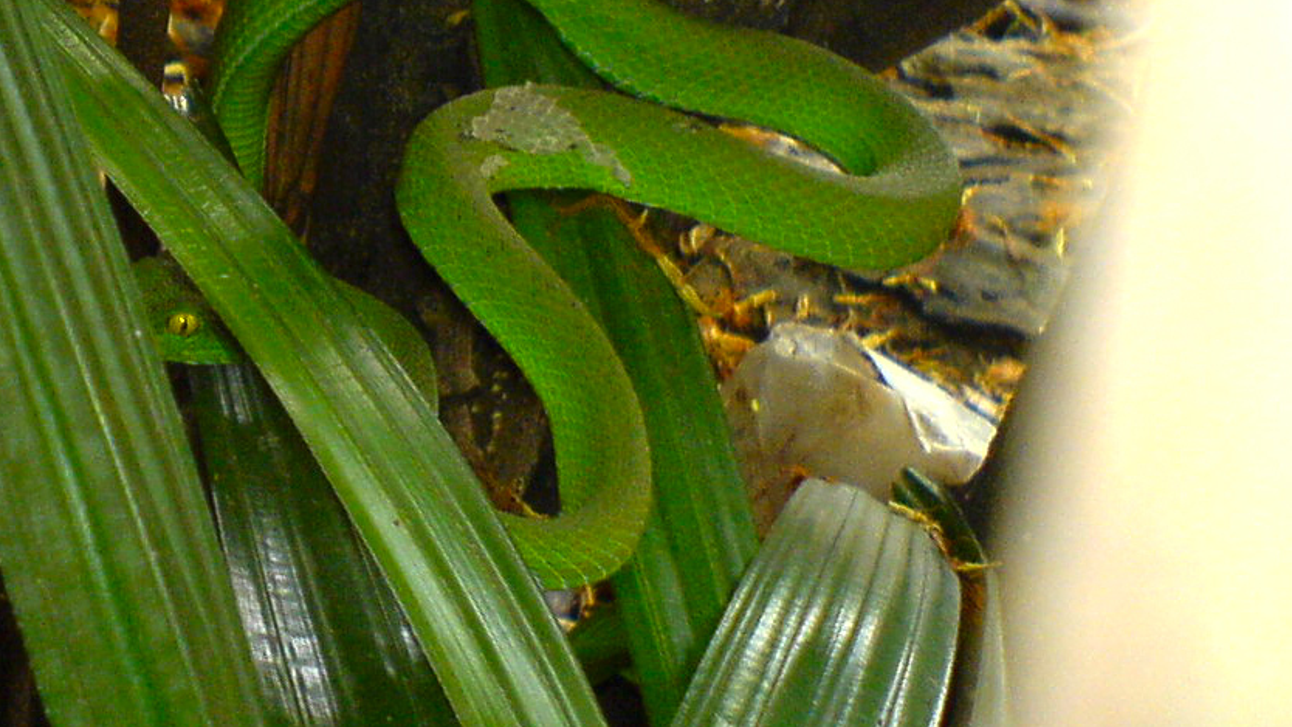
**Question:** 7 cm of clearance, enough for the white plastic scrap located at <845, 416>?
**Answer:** yes

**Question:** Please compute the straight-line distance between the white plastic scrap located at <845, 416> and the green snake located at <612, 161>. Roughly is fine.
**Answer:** about 12 cm

